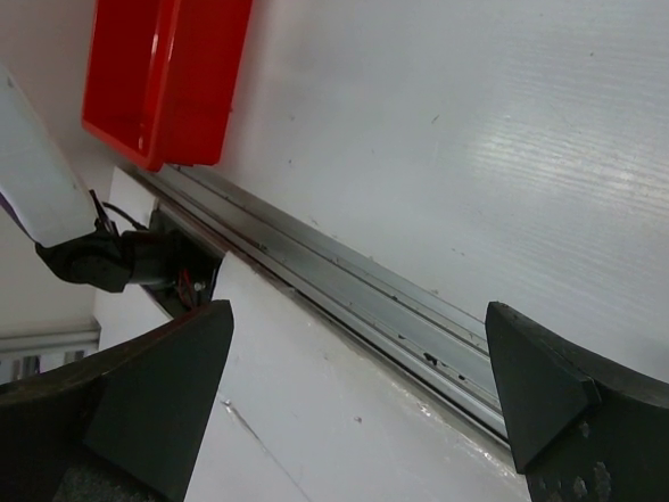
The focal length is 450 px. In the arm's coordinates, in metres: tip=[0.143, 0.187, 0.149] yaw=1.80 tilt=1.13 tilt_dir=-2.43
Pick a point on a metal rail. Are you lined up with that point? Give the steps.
Metal rail: pixel (430, 337)
Where the gripper would land if it went straight down: (538, 299)
Gap right in the picture: about -0.079 m
Gap up in the picture: about -0.029 m
Picture right, in the arm's axes = (cos(yaw), sin(yaw)) = (cos(1.80), sin(1.80)) = (-0.227, 0.974)
Picture up, in the arm's axes = (-sin(yaw), cos(yaw)) = (-0.974, -0.227)
Move = gap right * picture right + gap up * picture up = -0.079 * (-0.227, 0.974) + (-0.029) * (-0.974, -0.227) = (0.046, -0.070) m
Target = tip + move = (0.143, 0.187) + (0.046, -0.070) = (0.189, 0.117) m
Length of the move = sqrt(0.046^2 + (-0.070)^2) = 0.084 m
Lined up (within 0.02 m)? 0.084 >= 0.02, so no
